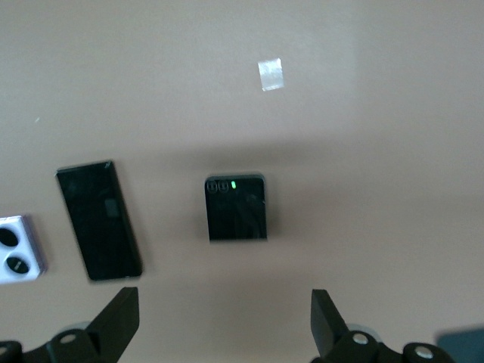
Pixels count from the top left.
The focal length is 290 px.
| the lilac-white flip phone @ 19,250 ahead of fingertips along the tool axis | 8.1 in |
| the long slim black slab phone @ 99,221 ahead of fingertips along the tool axis | 8.0 in |
| lateral correction for the lilac-white flip phone @ 19,250 | 11.0 in left |
